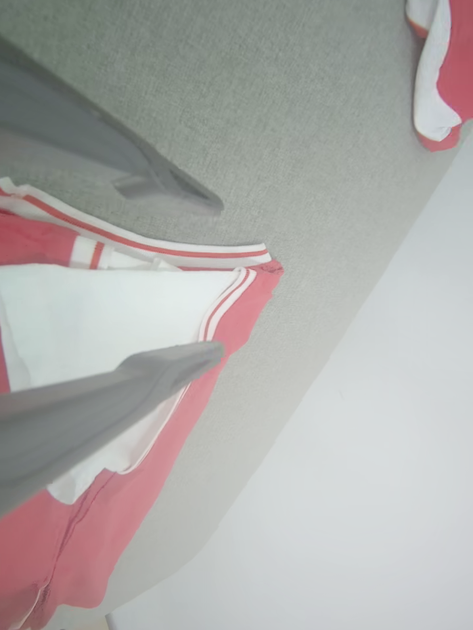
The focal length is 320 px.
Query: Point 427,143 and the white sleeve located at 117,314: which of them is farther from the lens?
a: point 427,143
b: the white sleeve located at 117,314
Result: a
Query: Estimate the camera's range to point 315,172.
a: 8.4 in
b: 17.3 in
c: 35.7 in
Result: a
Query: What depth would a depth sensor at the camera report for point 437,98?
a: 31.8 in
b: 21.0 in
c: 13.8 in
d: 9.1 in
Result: d
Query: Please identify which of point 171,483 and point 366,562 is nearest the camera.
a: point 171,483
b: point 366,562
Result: a
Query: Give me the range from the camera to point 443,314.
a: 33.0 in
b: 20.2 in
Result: b
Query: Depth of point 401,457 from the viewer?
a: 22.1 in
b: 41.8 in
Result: a
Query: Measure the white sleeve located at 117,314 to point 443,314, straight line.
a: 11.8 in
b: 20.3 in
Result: b
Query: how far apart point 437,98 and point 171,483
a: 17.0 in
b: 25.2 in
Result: a
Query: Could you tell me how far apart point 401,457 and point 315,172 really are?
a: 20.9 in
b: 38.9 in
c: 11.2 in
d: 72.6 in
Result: a
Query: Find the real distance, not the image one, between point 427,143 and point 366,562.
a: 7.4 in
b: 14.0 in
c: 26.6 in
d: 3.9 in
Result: c
